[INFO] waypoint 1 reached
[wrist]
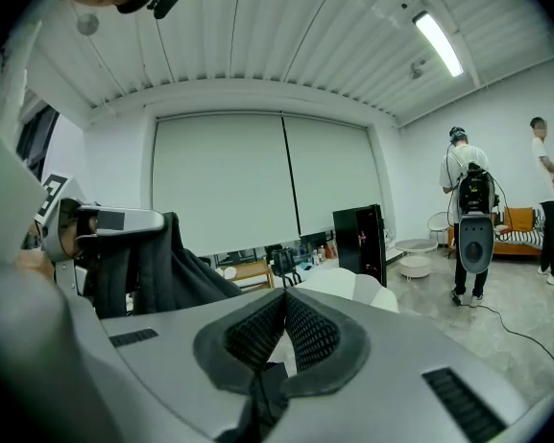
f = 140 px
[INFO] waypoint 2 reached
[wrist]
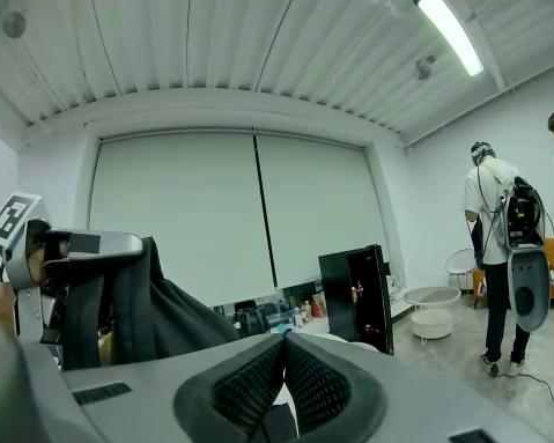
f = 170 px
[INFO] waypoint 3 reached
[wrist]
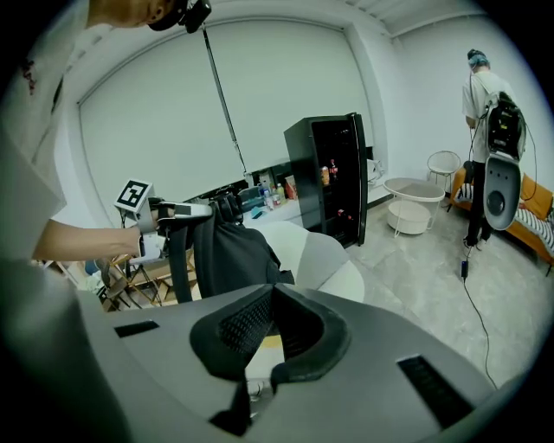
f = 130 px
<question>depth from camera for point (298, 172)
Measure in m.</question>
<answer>0.94 meters</answer>
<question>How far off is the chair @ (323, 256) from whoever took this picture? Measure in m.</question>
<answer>0.67 meters</answer>
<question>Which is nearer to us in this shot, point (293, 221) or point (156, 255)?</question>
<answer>point (156, 255)</answer>
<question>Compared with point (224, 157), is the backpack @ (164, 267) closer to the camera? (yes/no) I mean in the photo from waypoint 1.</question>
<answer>yes</answer>
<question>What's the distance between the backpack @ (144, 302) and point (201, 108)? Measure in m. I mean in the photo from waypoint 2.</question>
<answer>2.01 meters</answer>
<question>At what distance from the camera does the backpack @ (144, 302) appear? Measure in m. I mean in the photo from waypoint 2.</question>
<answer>0.15 meters</answer>
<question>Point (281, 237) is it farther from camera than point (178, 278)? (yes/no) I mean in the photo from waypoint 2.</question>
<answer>yes</answer>
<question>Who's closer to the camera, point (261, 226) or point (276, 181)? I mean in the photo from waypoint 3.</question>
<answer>point (261, 226)</answer>
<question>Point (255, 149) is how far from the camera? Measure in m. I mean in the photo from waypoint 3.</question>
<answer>1.12 meters</answer>
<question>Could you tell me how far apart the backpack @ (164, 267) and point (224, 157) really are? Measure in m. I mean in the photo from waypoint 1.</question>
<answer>1.78 meters</answer>
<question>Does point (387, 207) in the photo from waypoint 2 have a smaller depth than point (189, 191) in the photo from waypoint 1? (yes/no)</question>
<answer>no</answer>
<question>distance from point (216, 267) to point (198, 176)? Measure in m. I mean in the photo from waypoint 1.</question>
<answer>1.42 meters</answer>
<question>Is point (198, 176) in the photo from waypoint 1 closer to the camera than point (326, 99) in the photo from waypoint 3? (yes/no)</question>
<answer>no</answer>
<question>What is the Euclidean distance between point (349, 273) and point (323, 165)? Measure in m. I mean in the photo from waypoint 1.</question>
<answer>1.51 meters</answer>
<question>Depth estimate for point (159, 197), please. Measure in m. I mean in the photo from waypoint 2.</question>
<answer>1.50 meters</answer>
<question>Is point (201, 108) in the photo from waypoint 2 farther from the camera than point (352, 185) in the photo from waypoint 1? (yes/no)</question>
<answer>no</answer>
